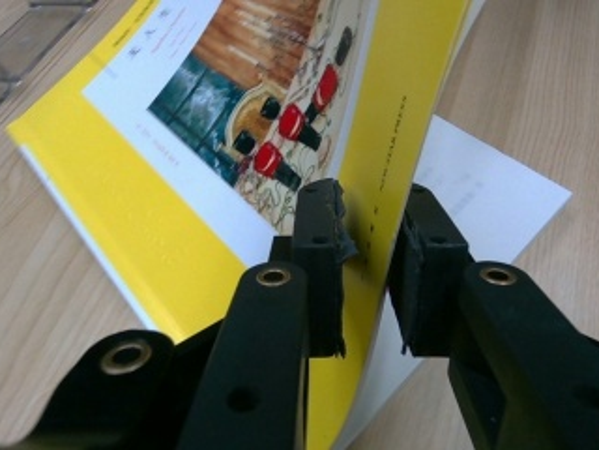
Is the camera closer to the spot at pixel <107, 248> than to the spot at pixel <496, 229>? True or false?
False
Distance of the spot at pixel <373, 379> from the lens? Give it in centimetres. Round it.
13
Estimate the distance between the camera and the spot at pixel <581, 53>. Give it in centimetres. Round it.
20
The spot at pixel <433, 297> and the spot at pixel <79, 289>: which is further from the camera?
spot at pixel <79, 289>
